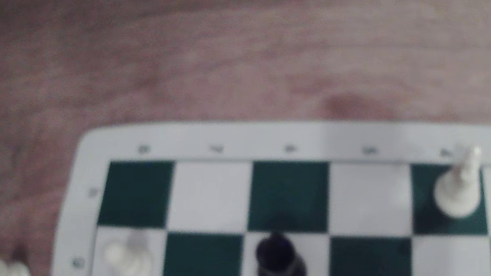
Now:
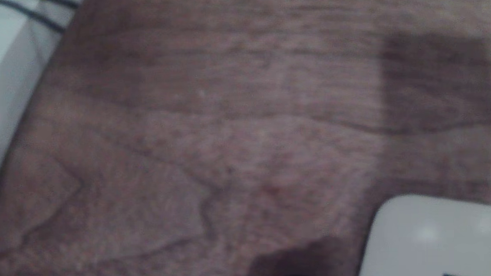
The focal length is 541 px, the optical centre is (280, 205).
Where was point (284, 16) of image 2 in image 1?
[48, 61]
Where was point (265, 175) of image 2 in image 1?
[36, 137]
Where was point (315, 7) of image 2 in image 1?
[63, 53]
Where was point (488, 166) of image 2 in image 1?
[135, 108]
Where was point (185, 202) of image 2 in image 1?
[4, 157]
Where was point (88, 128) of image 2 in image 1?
out of view
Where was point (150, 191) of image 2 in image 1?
out of view
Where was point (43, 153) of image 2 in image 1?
out of view
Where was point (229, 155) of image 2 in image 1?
[22, 132]
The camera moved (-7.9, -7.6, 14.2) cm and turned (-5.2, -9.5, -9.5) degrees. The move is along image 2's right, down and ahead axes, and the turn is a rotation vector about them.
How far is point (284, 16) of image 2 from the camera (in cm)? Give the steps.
In image 1: (48, 61)
Lens distortion: too large to triangulate
Depth by eye ≈ 16.8 cm
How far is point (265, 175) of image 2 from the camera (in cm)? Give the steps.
In image 1: (36, 137)
Lens distortion: too large to triangulate
Depth by eye ≈ 15.0 cm
